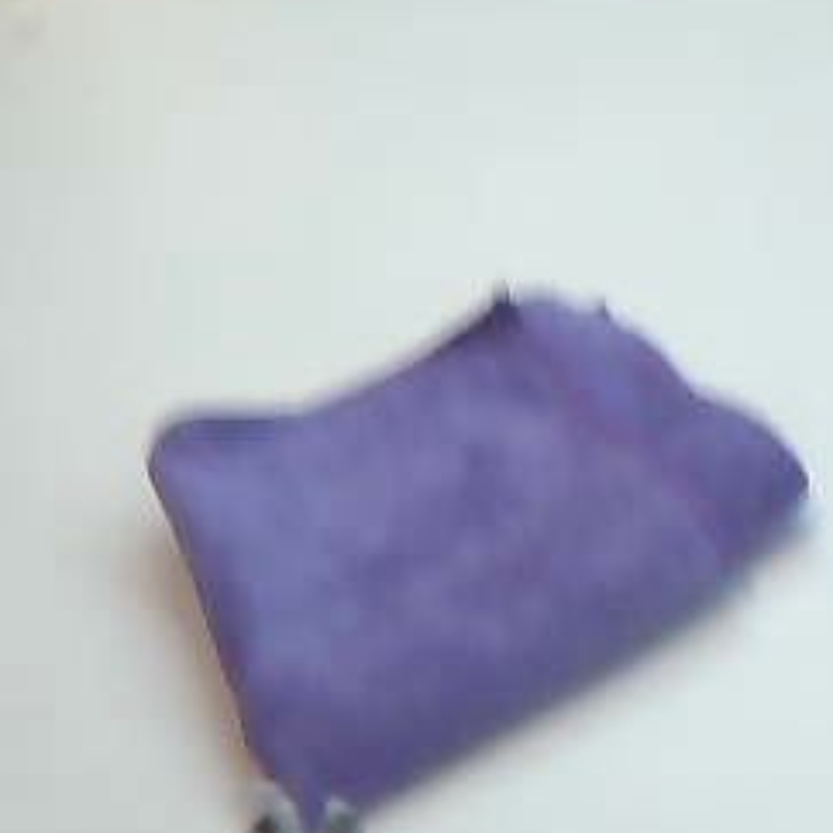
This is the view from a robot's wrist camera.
**Edge to edge, how wide is the cloth seen at [459, 514], in millimeters? Format: JSON**
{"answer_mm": 166}

